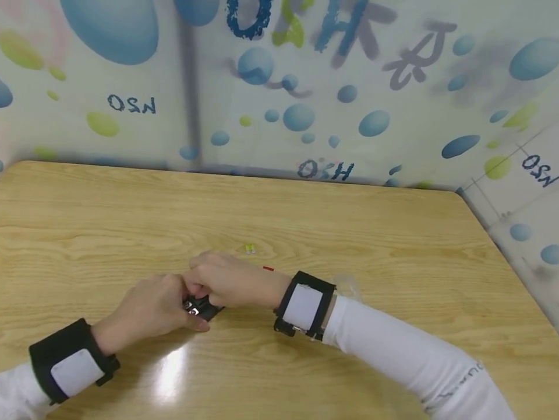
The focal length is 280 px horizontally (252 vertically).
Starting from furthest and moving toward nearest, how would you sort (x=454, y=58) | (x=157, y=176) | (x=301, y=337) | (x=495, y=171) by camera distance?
1. (x=495, y=171)
2. (x=157, y=176)
3. (x=454, y=58)
4. (x=301, y=337)

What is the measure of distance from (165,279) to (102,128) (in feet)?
1.15

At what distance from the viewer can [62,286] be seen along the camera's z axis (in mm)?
386

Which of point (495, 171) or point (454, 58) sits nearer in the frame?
point (454, 58)

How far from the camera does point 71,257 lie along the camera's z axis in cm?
41.7

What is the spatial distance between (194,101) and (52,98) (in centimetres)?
23.4

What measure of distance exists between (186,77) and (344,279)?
457 mm

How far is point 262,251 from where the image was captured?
496 mm

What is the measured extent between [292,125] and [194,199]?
0.25 metres

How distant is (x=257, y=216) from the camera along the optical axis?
0.55m

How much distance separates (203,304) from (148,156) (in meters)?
0.35

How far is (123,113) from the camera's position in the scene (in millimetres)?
469

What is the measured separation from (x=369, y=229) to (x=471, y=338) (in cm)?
25.0

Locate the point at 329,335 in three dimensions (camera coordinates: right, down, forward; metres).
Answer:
(0.055, 0.154, 0.310)

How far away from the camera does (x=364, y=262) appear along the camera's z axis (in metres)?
0.52

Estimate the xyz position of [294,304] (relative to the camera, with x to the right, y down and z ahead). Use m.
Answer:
(0.016, 0.118, 0.315)

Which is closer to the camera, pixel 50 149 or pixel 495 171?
pixel 50 149

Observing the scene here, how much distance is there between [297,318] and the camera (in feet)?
1.01

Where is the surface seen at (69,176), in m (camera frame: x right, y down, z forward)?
(-0.415, -0.074, 0.517)

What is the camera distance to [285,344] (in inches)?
15.66

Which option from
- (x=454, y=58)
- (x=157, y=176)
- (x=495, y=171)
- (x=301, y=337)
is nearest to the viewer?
(x=301, y=337)

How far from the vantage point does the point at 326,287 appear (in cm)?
34.1

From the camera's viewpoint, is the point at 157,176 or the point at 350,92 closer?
the point at 350,92
